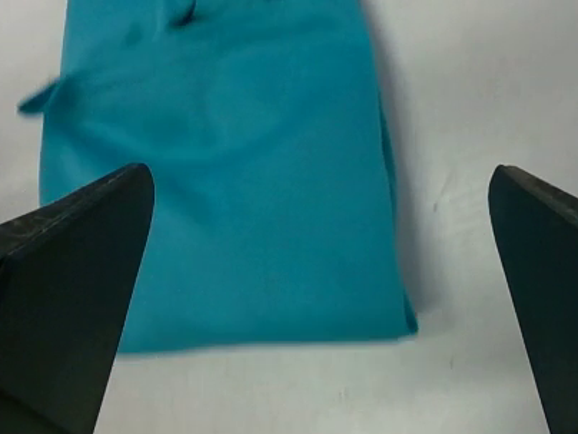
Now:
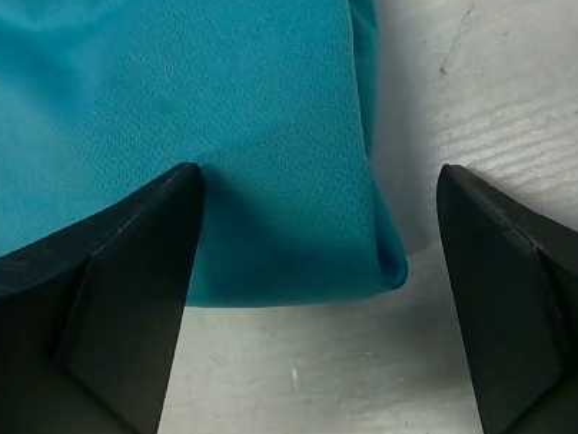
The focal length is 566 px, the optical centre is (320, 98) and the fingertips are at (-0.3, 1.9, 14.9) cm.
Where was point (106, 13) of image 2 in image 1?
[218, 154]
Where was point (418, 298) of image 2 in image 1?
[425, 344]
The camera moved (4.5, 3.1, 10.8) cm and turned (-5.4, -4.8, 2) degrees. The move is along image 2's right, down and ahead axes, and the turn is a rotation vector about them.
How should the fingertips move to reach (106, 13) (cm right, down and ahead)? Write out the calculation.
Same point in image 1: (218, 154)
Lens distortion: small
Corrected for the turn = (218, 154) rotated by (5.4, 4.8, -2) degrees = (268, 103)
Disparity in x = 268 - 106 = 162 px
Pixels from centre = 268 - 320 = -52 px
Depth = (focal length * move right - pixels from centre * move ahead) / disparity = (566 * 4.5 - (-52) * 10.8) / 162 = (2547 - (-561.6)) / 162 = 3108.6 / 162 = 19.2 cm
Right of the camera = (x - centre x) * depth / focal length = (106 - 320) * 19.2 / 566 = -7.3 cm
Down from the camera = (y - centre y) * depth / focal length = (13 - 98) * 19.2 / 566 = -2.9 cm
From the fingertips = (right, down, depth) - fingertips = (-7.3, -2.9, 19.2) - (-0.3, 1.9, 14.9) = (-7.0, -4.8, 4.3) cm
Would the fingertips close on that exact spot? no
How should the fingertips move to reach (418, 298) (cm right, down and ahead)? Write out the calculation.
Same point in image 1: (425, 344)
Lens distortion: small
Corrected for the turn = (425, 344) rotated by (5.4, 4.8, -2) degrees = (478, 282)
Disparity in x = 478 - 418 = 60 px
Pixels from centre = 478 - 320 = 158 px
Depth = (focal length * move right - pixels from centre * move ahead) / disparity = (566 * 4.5 - 158 * 10.8) / 60 = (2547 - 1706.4) / 60 = 840.6 / 60 = 14.0 cm
Right of the camera = (x - centre x) * depth / focal length = (418 - 320) * 14.0 / 566 = 2.4 cm
Down from the camera = (y - centre y) * depth / focal length = (298 - 98) * 14.0 / 566 = 4.9 cm
From the fingertips = (right, down, depth) - fingertips = (2.4, 4.9, 14.0) - (-0.3, 1.9, 14.9) = (2.7, 3.0, -0.9) cm
Would the fingertips close on that exact spot? maybe
